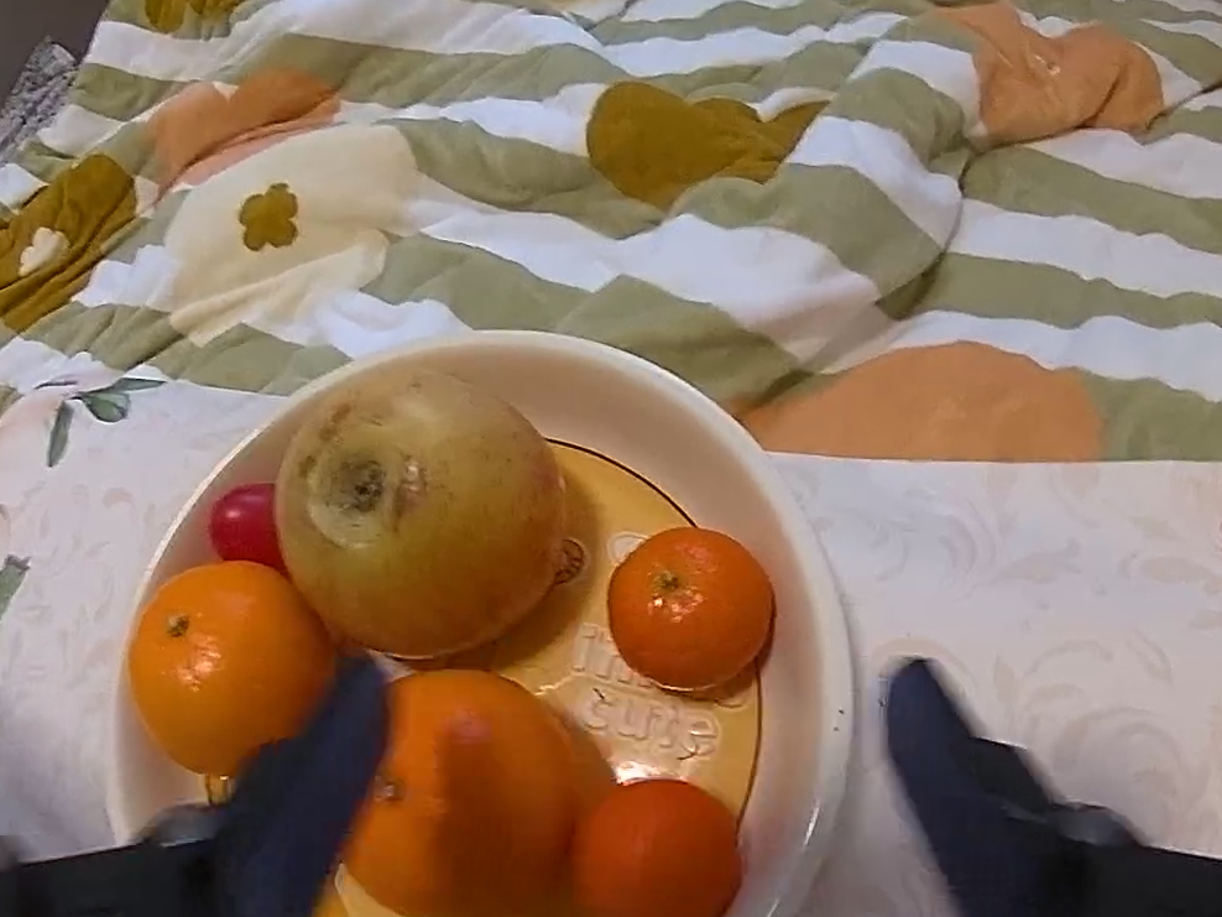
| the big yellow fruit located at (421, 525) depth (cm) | 15.5 |
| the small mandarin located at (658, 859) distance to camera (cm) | 13.5 |
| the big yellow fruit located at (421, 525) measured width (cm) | 6.7 |
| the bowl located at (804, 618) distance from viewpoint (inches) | 6.3 |
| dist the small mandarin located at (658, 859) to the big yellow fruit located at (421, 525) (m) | 0.084 |
